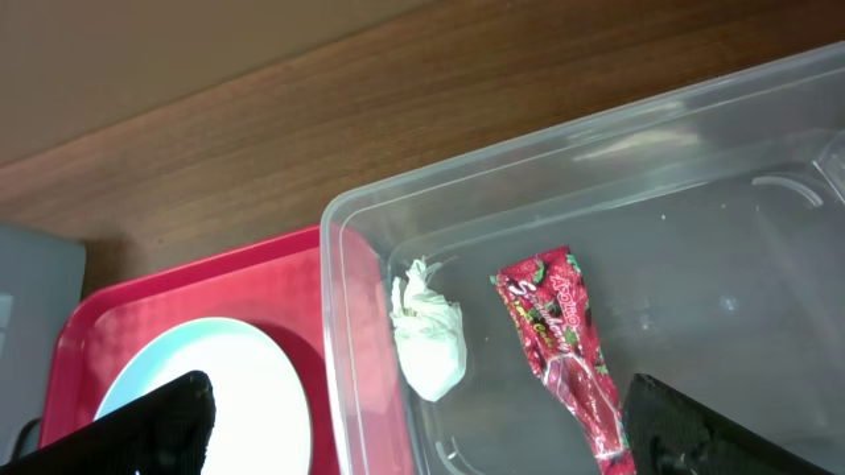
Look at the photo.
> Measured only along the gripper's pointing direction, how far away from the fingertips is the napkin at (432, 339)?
142 mm
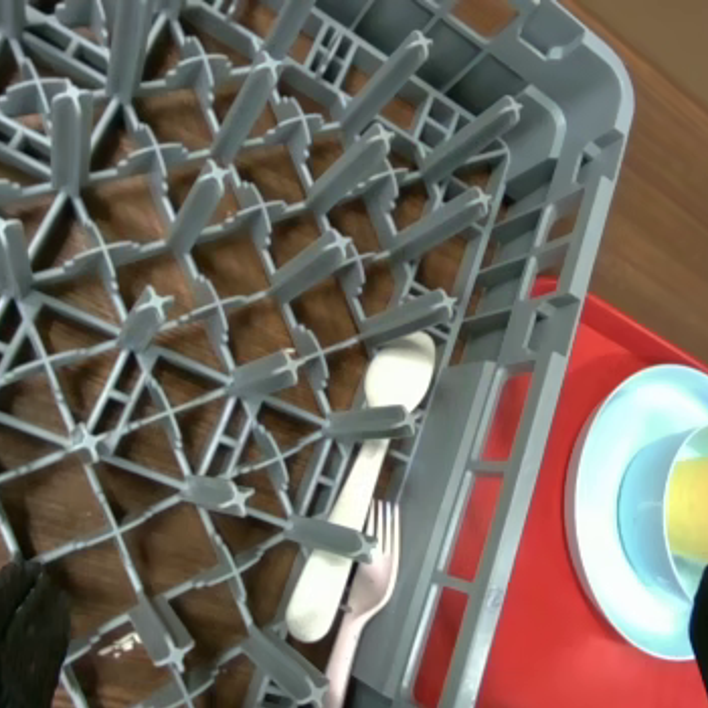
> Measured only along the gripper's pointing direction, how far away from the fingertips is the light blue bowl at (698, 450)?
260 mm
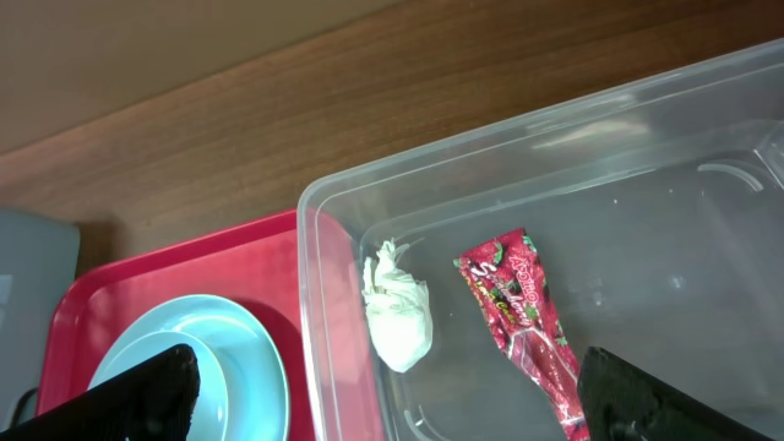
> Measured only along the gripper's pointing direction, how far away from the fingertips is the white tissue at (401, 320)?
140 mm
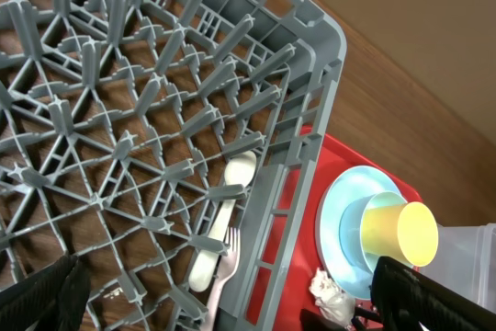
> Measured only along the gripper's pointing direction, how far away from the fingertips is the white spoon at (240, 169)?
229 mm
